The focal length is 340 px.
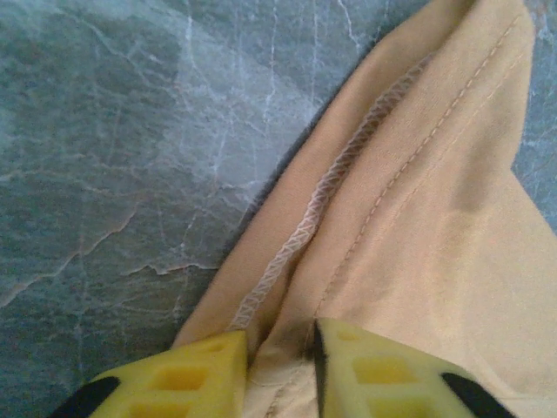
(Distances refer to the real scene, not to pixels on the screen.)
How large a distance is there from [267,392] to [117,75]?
0.277 ft

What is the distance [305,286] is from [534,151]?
0.347ft

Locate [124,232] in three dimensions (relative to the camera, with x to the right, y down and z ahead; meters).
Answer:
(-0.031, 0.005, 0.071)

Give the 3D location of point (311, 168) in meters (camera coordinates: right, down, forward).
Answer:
(0.009, -0.010, 0.082)

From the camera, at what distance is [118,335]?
7.8 cm

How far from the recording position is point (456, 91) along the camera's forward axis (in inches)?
3.30

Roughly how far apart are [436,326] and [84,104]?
12.6 cm

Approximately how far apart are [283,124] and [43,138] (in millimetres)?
48

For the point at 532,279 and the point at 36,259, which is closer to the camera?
the point at 36,259

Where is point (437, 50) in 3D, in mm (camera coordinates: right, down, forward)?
(39, -38, 81)

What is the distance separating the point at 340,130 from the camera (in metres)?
0.08

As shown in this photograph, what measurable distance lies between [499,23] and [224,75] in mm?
70

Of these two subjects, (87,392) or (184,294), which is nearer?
(87,392)

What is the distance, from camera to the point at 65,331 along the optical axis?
7.2 centimetres

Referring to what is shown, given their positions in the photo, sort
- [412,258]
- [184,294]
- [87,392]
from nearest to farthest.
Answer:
[87,392], [184,294], [412,258]

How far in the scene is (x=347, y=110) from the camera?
82 mm

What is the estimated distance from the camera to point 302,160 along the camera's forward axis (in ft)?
0.27

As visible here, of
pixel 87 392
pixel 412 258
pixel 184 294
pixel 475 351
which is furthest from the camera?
pixel 475 351

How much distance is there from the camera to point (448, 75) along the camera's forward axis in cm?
8.1

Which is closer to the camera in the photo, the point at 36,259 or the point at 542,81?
the point at 36,259

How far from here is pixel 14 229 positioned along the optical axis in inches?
2.47

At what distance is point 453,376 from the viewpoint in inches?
2.38
